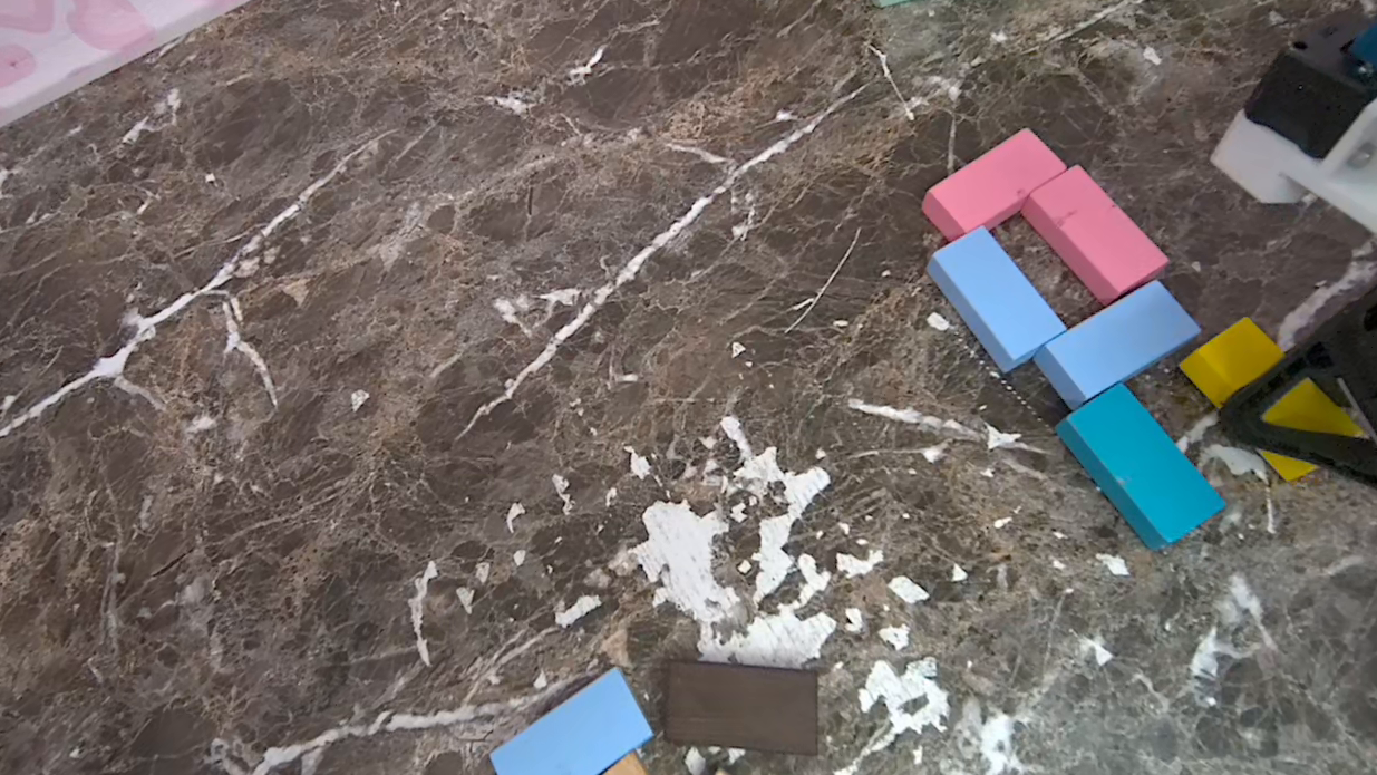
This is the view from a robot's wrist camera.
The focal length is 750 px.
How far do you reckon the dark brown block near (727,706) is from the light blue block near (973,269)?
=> 21.7 centimeters
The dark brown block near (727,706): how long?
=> 5.9 centimeters
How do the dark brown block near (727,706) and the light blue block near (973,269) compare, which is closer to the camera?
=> the dark brown block
